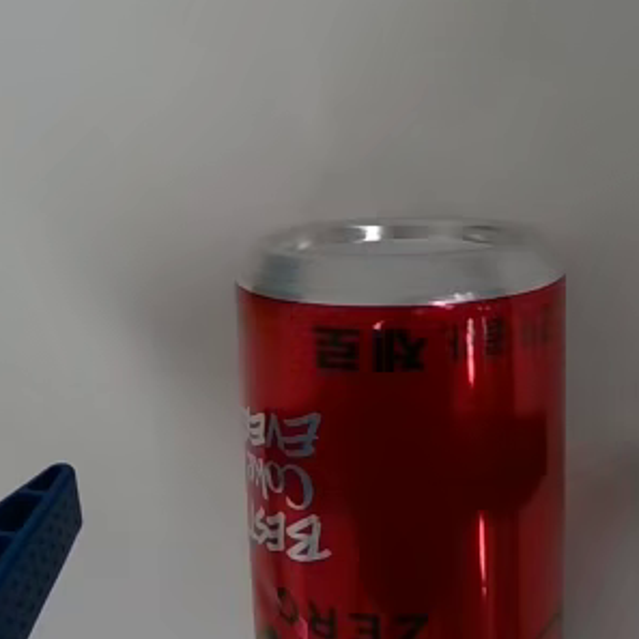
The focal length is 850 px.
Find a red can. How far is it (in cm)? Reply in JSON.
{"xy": [405, 485], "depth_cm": 11.6}
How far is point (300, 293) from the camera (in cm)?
11.7
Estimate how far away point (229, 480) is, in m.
0.19
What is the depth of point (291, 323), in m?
0.12
